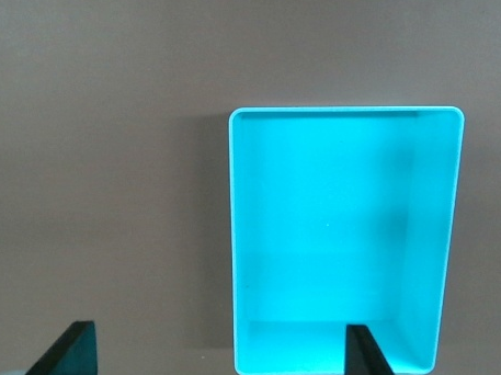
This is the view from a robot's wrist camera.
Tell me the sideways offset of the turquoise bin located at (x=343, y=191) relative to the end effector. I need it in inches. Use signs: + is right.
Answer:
5.2
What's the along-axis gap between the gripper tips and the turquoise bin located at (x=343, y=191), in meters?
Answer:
0.390
